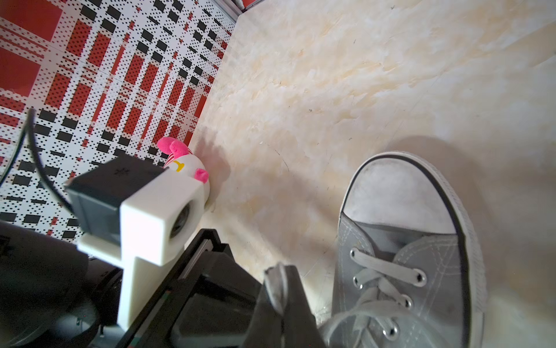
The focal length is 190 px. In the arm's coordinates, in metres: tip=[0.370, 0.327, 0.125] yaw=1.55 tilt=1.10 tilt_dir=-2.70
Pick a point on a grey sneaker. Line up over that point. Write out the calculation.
Grey sneaker: at (410, 297)
Going straight down, the gripper lands at: (344, 280)
Offset right in the picture ≈ 0.040 m
Offset up in the picture ≈ -0.008 m
Picture right, in the arm's axes = (cos(yaw), sin(yaw)) = (cos(1.55), sin(1.55)) = (0.021, 1.000)
Picture up, in the arm's axes = (-sin(yaw), cos(yaw)) = (-1.000, 0.021)
Move = offset right * picture right + offset up * picture up = 0.040 * (0.021, 1.000) + (-0.008) * (-1.000, 0.021) = (0.009, 0.040) m
New position = tip + move = (0.370, 0.327) + (0.009, 0.040) = (0.379, 0.367) m
Length of the move = sqrt(0.009^2 + 0.040^2) = 0.041 m
Lined up before moving (within 0.02 m)? 0.041 >= 0.02, so no
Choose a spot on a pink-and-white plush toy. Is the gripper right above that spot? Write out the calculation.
Pink-and-white plush toy: at (182, 161)
Going straight down, the gripper lands at: (344, 280)
Offset right in the picture ≈ -0.279 m
Offset up in the picture ≈ 0.178 m
Picture right, in the arm's axes = (cos(yaw), sin(yaw)) = (cos(1.55), sin(1.55)) = (0.021, 1.000)
Picture up, in the arm's axes = (-sin(yaw), cos(yaw)) = (-1.000, 0.021)
Move = offset right * picture right + offset up * picture up = -0.279 * (0.021, 1.000) + 0.178 * (-1.000, 0.021) = (-0.184, -0.275) m
New position = tip + move = (0.370, 0.327) + (-0.184, -0.275) = (0.186, 0.052) m
Length of the move = sqrt((-0.184)^2 + (-0.275)^2) = 0.331 m
Lined up (within 0.02 m)? 0.331 >= 0.02, so no
